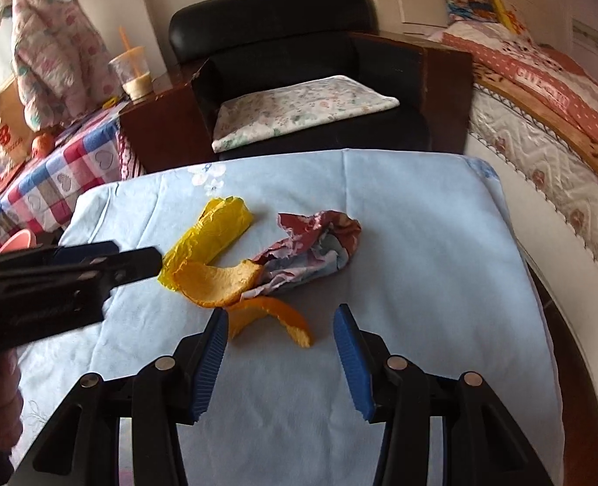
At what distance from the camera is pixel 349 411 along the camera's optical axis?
0.127 meters

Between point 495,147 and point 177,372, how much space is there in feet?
2.848

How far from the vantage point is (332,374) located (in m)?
0.143

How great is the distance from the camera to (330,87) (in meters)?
0.721

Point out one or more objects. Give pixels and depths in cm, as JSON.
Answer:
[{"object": "crumpled paper wrapper", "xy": [314, 248], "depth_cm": 17.6}]

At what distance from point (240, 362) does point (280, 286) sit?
5.6 cm

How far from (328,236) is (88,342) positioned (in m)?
0.224

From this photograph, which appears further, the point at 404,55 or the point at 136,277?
the point at 404,55

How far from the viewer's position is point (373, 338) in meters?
0.093

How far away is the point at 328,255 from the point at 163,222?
18.2 cm

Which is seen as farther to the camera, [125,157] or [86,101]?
[86,101]

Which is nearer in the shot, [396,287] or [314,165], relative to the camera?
[396,287]

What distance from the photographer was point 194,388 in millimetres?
67

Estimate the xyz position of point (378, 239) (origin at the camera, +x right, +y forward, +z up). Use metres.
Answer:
(0.062, 0.203, 0.002)

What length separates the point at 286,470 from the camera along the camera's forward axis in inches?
4.21

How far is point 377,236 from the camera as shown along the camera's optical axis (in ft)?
0.672

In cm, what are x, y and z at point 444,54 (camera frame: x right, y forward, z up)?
(38.0, 48.3, 47.4)

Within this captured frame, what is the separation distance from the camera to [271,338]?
164mm
